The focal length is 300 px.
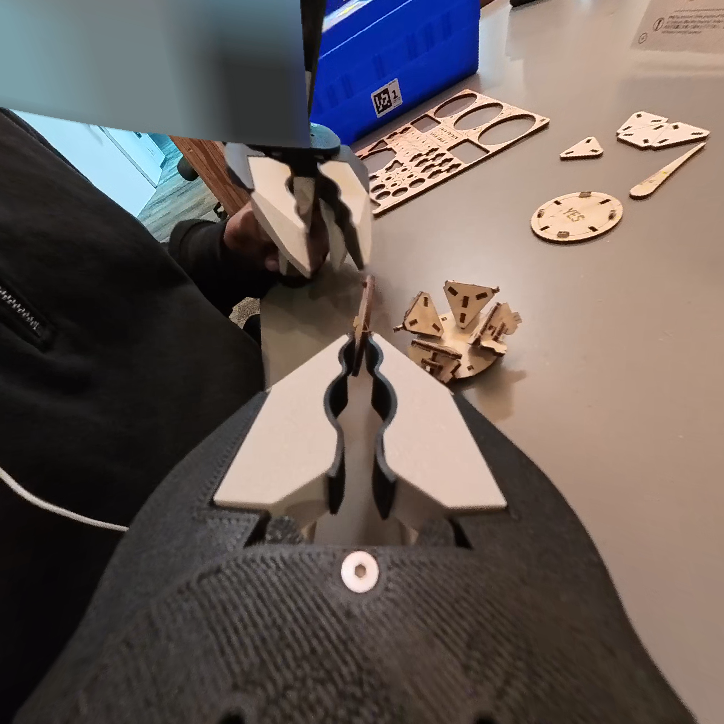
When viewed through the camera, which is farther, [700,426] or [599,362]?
[599,362]

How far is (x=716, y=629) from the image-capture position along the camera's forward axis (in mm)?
99

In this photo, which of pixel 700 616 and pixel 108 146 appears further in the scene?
pixel 108 146

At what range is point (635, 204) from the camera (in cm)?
20.4

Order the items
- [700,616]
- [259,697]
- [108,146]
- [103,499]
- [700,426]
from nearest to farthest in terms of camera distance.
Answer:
[259,697]
[700,616]
[700,426]
[103,499]
[108,146]

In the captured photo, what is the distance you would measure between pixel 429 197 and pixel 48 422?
0.33 metres

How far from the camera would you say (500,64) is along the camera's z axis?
16.28 inches

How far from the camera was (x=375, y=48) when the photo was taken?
0.38 m

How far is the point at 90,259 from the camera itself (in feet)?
0.63

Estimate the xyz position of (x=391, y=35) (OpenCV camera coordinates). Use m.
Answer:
(0.037, -0.404, 0.375)

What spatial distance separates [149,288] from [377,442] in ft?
0.75

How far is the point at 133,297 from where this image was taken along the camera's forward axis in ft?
0.69

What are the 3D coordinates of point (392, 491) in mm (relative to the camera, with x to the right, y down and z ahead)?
(7, 31, 72)

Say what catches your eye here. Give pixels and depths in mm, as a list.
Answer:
- loose disc (575, 215): 214 mm
- small triangle (582, 149): 250 mm
- blue bin (391, 51): 387 mm
- thin round wooden disc (366, 301): 141 mm
- dark jacket (98, 313): 185 mm
- stick (666, 172): 203 mm

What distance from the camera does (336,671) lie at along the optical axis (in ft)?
0.13

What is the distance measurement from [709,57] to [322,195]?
35.1cm

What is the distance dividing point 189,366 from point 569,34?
1.936ft

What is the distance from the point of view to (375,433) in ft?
0.61
